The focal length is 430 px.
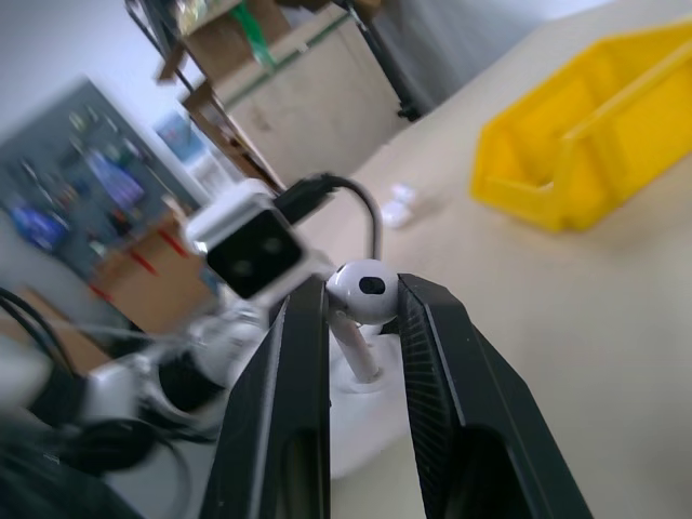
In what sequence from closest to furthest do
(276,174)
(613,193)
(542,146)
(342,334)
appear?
(342,334) < (613,193) < (542,146) < (276,174)

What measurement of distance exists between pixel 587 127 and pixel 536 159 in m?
0.122

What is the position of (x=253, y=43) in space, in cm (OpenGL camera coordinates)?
(-19.0, 48.0, -94.3)

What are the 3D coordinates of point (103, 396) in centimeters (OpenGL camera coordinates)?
(-19.2, -11.2, -34.5)

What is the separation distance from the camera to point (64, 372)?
34.3 cm

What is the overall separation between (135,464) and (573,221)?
401mm

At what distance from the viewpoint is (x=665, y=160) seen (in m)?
0.316

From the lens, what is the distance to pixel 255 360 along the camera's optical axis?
7.0cm

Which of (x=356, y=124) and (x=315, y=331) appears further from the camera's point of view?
(x=356, y=124)

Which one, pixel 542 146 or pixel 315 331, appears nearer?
pixel 315 331

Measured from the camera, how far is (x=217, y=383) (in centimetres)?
33.1

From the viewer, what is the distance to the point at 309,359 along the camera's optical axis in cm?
6.7

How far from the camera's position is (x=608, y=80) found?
40.4cm

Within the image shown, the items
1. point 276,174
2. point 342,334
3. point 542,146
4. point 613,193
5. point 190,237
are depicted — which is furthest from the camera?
point 276,174

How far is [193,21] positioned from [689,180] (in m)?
0.946

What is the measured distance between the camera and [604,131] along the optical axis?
296mm

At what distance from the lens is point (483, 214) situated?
439 millimetres

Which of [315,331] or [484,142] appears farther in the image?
[484,142]

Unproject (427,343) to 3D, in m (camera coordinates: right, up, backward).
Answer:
(0.015, -0.014, -0.071)

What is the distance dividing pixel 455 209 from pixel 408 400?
42.7cm

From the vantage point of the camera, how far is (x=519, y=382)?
0.065 m

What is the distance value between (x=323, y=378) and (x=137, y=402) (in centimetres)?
33.4

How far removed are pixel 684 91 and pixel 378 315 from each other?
34.0cm
